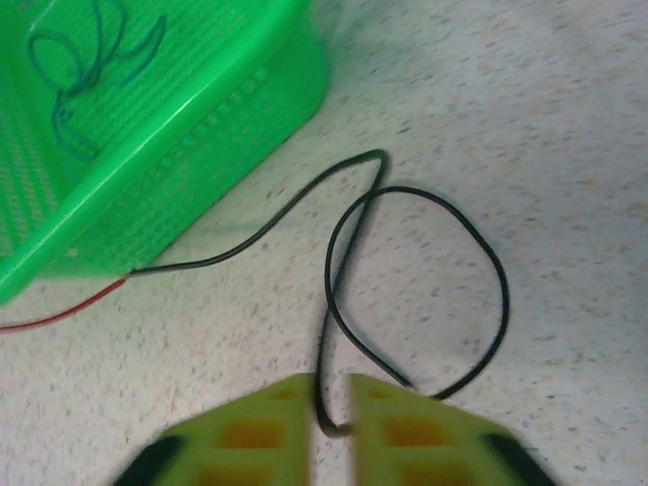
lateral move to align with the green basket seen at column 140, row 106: 0.142 m to the left.
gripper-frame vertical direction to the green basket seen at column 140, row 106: Up.
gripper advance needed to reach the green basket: 0.243 m.
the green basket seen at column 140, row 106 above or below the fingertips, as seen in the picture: Above.
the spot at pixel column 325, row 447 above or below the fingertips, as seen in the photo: Below.
